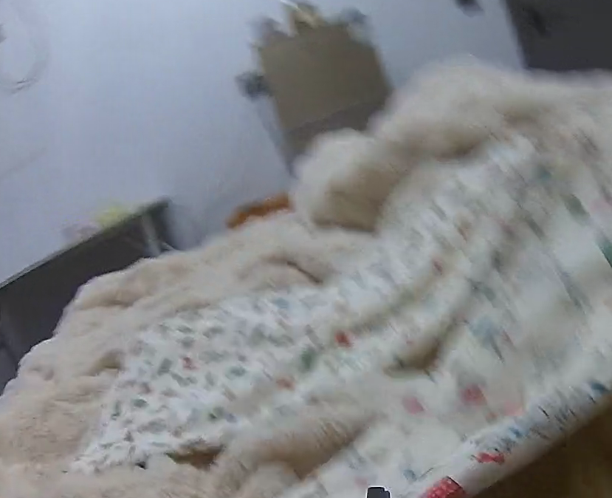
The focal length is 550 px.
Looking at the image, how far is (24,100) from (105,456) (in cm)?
204.6

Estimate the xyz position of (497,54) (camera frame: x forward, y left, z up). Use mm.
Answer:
(2101, -745, 838)

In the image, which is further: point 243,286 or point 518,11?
point 518,11

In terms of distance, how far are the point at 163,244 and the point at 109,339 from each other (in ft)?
4.36

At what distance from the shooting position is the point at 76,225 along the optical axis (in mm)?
2177

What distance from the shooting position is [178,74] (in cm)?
209.1

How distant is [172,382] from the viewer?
0.59m

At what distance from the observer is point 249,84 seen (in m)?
2.11

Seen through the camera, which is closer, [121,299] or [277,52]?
[121,299]

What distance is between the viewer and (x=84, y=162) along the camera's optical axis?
7.007ft

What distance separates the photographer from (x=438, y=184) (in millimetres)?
668

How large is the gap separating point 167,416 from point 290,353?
0.460 ft

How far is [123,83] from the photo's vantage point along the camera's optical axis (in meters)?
2.09

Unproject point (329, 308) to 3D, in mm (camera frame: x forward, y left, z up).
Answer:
(597, -25, -64)

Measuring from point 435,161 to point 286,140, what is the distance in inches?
45.67

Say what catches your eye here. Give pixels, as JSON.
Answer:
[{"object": "printed garment", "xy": [564, 292]}]

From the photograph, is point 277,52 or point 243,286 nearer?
point 243,286

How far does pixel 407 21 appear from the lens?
2.08 m
